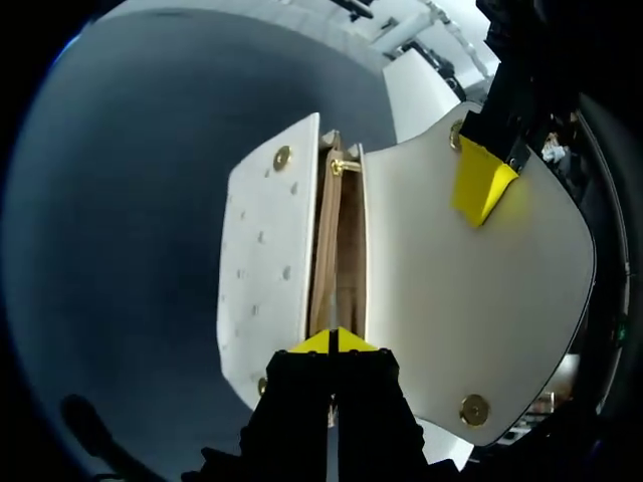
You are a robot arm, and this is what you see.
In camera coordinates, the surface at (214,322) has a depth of 19.0 cm.
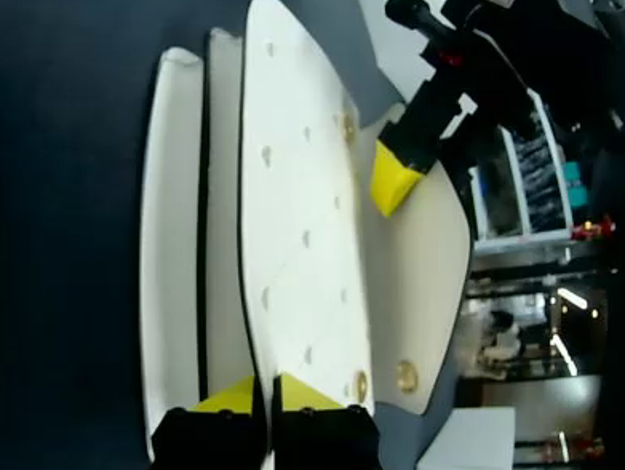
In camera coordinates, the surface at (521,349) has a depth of 279.7 cm.
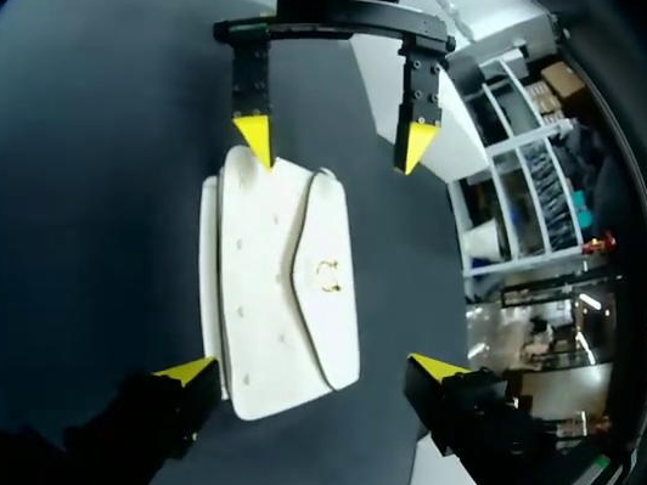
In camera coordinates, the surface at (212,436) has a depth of 16.2 cm.
